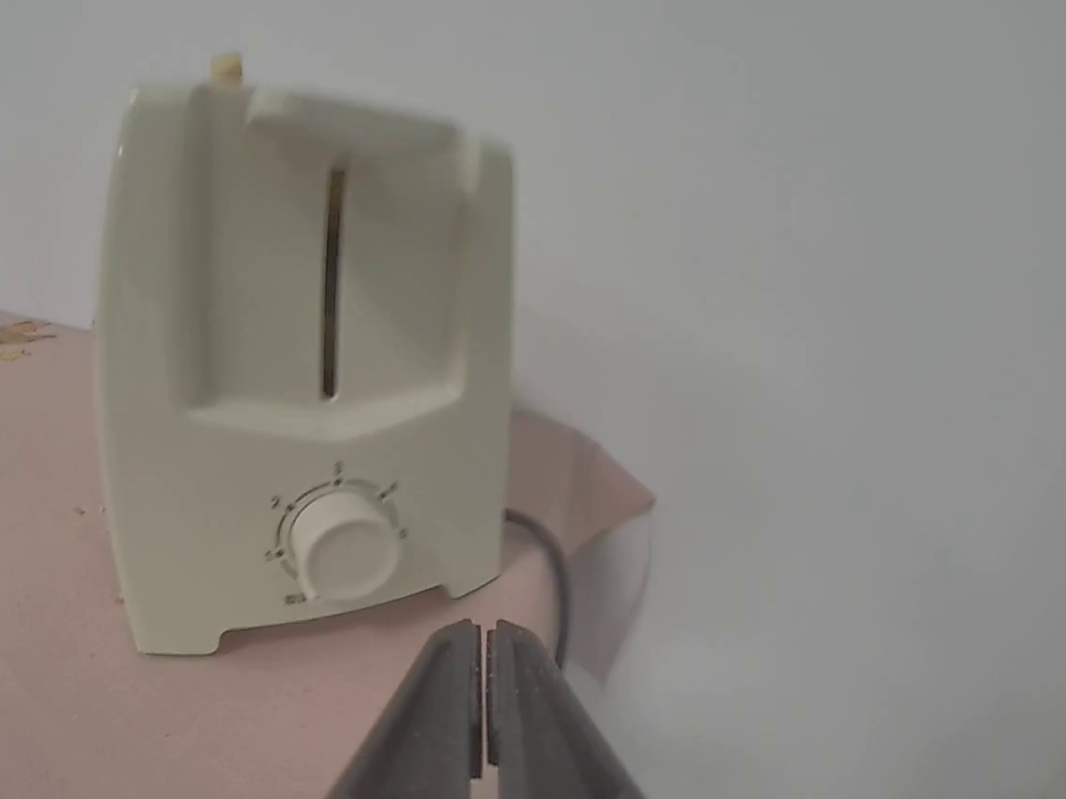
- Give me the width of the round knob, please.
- 2.9 cm.
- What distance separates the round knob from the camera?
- 12.7 cm.
